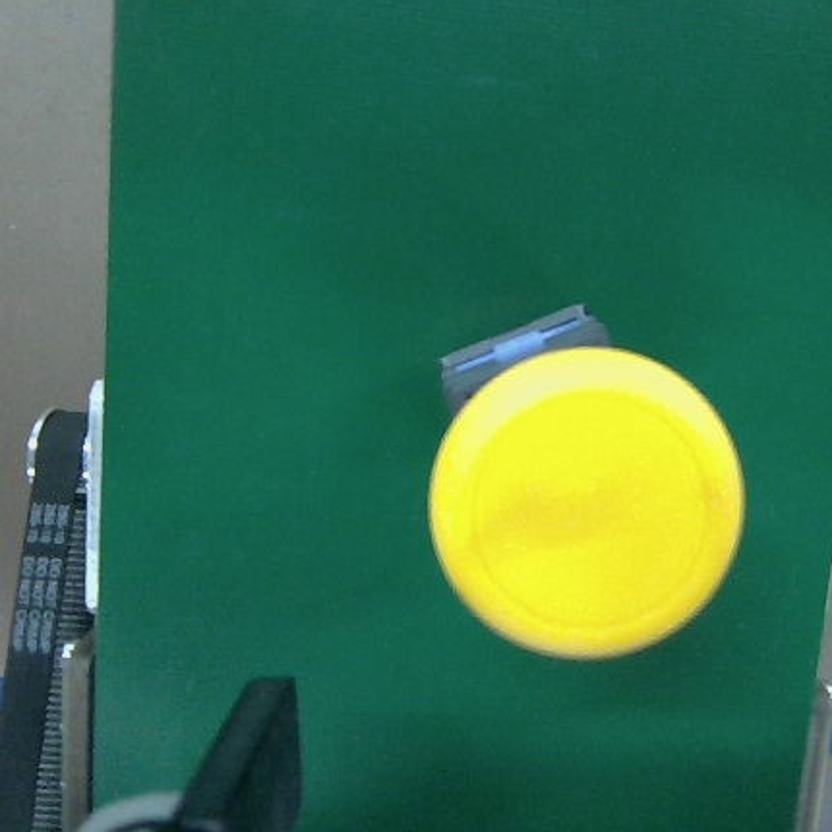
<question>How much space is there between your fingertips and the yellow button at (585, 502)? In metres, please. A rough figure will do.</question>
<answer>0.04</answer>
